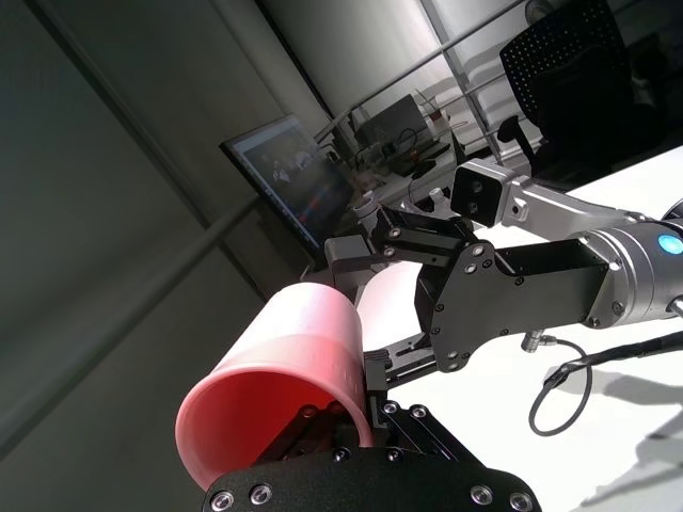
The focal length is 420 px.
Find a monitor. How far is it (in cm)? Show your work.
Location: (287, 180)
Endpoints: (255, 129), (336, 223)
Size in the image = √((336 - 255)² + (223 - 129)²) = 124 px
Physical size ≈ 35.8 cm
Distance = focal length · physical size / size in the image = 420 · 35.8 / 124 = 121.3 cm
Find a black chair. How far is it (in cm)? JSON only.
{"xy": [577, 64], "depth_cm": 172.7}
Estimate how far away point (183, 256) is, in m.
0.91
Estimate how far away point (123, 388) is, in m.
0.88
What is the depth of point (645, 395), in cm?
33.3
